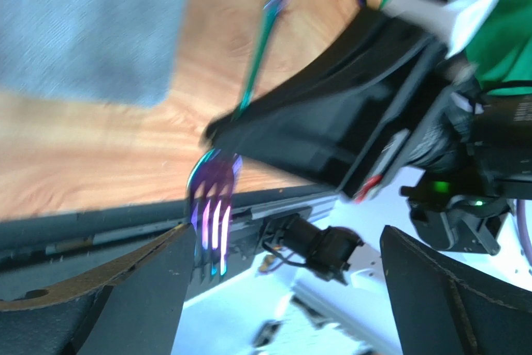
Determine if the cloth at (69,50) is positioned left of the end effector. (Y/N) Y
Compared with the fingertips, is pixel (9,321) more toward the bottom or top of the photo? bottom
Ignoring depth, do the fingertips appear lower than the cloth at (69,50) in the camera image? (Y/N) Y
